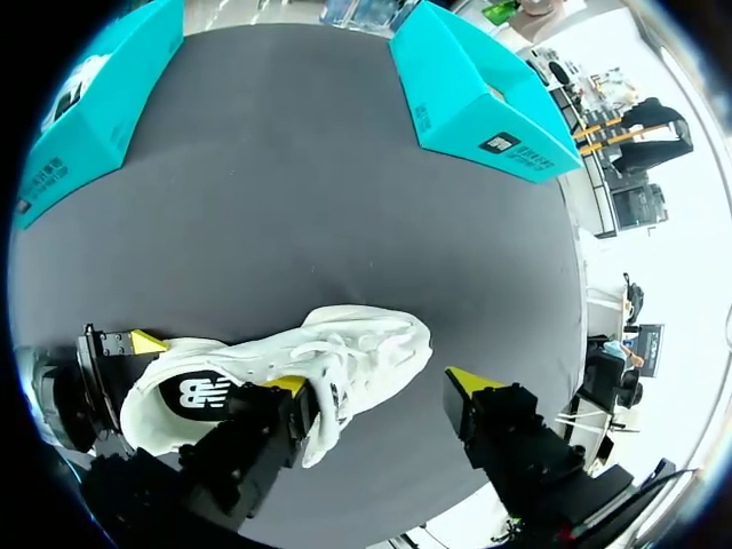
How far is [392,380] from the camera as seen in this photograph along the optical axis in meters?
0.204

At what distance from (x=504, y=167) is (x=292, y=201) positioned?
38.5cm

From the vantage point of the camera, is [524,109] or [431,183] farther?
[524,109]

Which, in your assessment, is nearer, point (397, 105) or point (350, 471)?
point (350, 471)

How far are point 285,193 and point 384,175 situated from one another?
0.407 feet

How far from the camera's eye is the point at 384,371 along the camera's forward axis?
18.9cm

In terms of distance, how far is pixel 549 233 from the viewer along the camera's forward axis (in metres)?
0.472

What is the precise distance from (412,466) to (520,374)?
0.268 meters

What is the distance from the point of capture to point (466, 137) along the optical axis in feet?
0.929

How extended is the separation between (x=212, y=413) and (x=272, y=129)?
30.4 centimetres

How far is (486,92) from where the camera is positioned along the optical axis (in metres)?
0.185

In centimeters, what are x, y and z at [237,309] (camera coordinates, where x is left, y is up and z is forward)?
(14.1, -2.7, 20.0)

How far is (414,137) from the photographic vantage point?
1.005 feet

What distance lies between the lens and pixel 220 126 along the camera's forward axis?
0.619 ft

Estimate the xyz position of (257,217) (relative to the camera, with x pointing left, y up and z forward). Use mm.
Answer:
(127, 64, 213)

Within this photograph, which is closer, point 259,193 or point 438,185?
point 259,193

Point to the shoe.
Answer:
[287, 356]

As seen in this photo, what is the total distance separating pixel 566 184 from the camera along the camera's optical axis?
1.934ft
